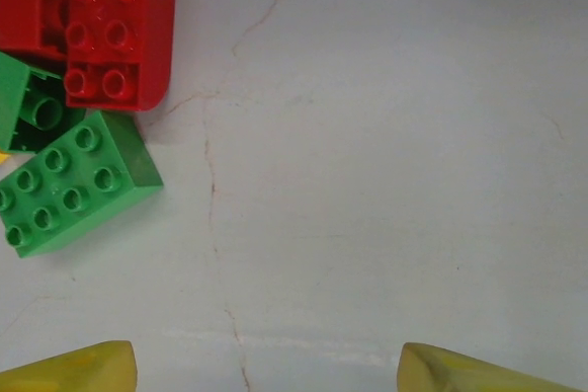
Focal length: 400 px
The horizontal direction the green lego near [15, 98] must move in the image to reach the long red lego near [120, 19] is right.
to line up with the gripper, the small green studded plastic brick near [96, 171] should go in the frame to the right.
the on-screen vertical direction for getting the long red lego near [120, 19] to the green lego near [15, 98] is down
